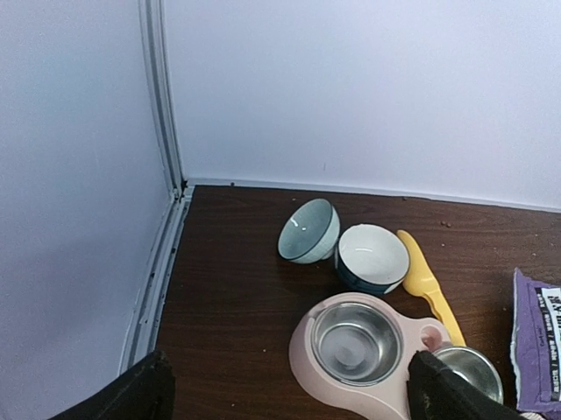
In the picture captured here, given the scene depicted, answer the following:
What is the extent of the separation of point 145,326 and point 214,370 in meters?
0.125

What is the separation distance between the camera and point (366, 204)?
1.935ft

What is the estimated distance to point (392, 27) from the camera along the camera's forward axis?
0.398 metres

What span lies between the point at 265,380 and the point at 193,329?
121 millimetres

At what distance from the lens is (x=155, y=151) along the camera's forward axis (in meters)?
0.498

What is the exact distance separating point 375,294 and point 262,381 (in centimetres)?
19.6

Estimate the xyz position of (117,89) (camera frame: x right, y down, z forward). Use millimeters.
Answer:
(-232, -176, 329)

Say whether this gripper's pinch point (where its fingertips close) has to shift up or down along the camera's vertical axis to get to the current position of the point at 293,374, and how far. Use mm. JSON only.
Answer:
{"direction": "down", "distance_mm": 149}

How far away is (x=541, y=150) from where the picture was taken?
547 mm

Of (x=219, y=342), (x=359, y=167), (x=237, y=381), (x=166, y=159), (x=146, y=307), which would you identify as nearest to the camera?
(x=237, y=381)

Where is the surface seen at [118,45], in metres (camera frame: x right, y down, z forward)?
(-0.227, -0.233, 0.304)

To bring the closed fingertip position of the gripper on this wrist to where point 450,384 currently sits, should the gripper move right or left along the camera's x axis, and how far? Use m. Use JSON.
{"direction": "right", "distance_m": 0.045}

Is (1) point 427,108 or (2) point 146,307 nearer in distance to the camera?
(2) point 146,307

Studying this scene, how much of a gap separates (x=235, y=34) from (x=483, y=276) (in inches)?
24.53

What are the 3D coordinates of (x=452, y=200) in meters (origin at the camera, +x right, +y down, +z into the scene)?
(0.394, -0.044, 0.631)

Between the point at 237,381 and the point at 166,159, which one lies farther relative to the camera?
the point at 166,159

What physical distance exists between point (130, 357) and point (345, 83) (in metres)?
0.562

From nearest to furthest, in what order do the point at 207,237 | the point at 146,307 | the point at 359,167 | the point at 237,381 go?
the point at 237,381 < the point at 146,307 < the point at 207,237 < the point at 359,167

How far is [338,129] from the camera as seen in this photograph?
538 mm

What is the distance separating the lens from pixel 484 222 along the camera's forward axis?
1.931ft

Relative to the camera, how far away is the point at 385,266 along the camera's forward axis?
1.344ft

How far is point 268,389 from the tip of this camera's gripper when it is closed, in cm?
28.8

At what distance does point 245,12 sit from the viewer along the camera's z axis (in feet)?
1.256

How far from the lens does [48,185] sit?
219mm

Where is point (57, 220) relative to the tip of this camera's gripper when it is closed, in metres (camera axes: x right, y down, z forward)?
(-0.235, -0.051, 0.143)

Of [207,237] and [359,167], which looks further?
[359,167]

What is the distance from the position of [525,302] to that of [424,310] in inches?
7.64
